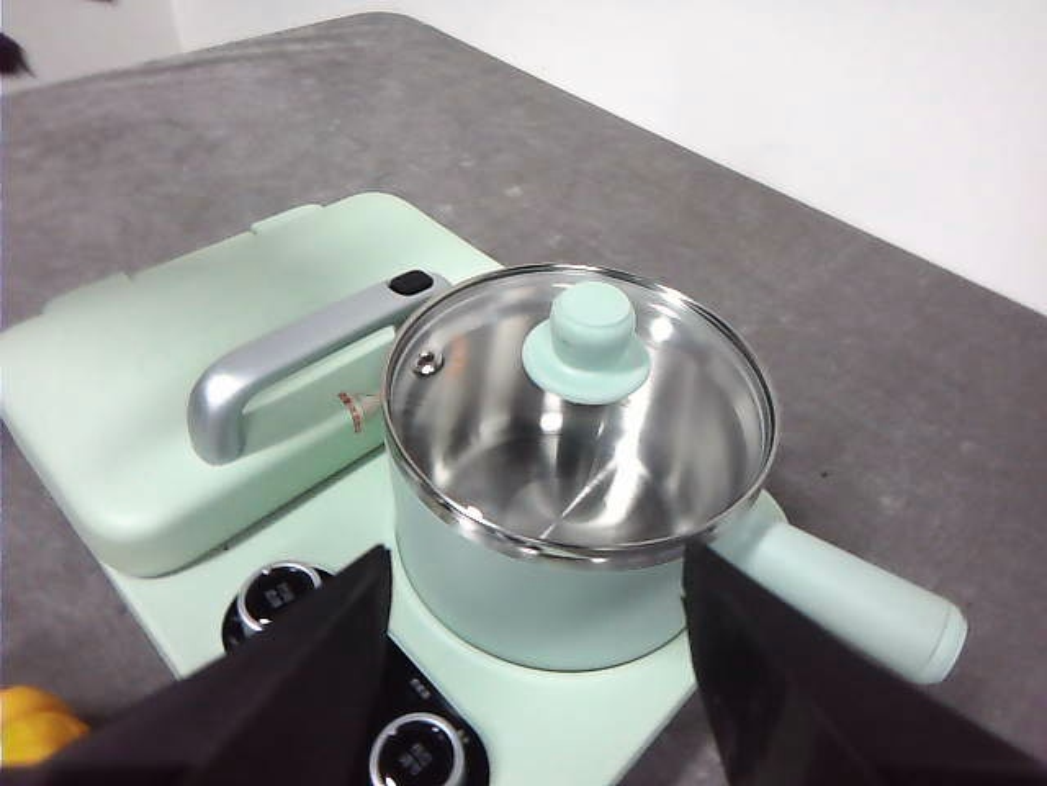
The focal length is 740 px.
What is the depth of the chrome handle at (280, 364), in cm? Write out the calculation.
Actual size: about 11.7 cm
Opposite edges: (191, 437), (391, 276)
Size in the image = sqrt((391 - 191)^2 + (437 - 276)^2) = 257 px
Distance = focal length * actual size / size in the image = 740 * 11.7 / 257 = 33.7 cm
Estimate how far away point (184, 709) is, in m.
0.075
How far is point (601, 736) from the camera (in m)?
0.288
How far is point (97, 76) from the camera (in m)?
0.779
